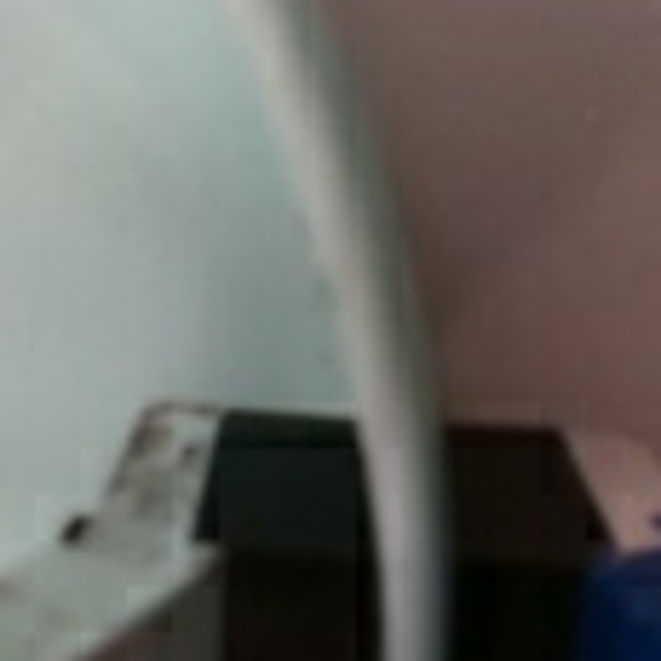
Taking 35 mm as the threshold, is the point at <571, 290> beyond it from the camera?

Yes.

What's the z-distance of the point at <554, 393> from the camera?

Its depth is about 87 mm.

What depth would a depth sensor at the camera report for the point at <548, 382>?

I'd say 88 mm.

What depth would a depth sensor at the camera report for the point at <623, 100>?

84 mm.

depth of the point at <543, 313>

It's 87 mm away.

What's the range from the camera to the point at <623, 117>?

84 mm, roughly.

